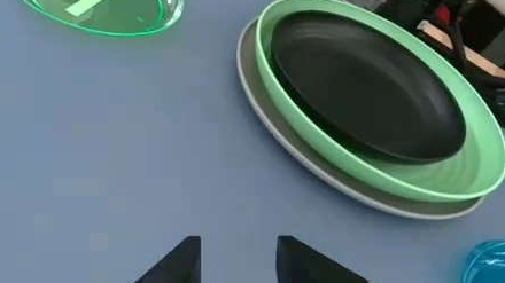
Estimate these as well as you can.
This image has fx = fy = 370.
The side of the image the light green plate located at [478, 158] must move toward to reach the grey plate located at [383, 201] is the left.
The sideways direction that takes the gripper toward the black plate located at [366, 85] is right.
the on-screen vertical direction for getting the light green plate located at [478, 158] to the grey plate located at [383, 201] is down
For the light green plate located at [478, 158] versus the black plate located at [366, 85] in the camera frame, the vertical direction is down.
